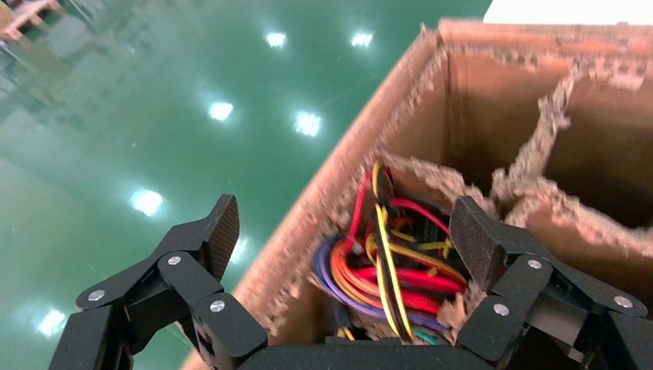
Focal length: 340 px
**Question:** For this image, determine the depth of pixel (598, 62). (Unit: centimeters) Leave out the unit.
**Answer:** 19.2

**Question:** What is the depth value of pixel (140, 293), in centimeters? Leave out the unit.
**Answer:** 9.8

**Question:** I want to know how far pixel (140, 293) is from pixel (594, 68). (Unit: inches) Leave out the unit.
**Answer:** 10.0

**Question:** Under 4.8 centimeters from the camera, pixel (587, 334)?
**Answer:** no

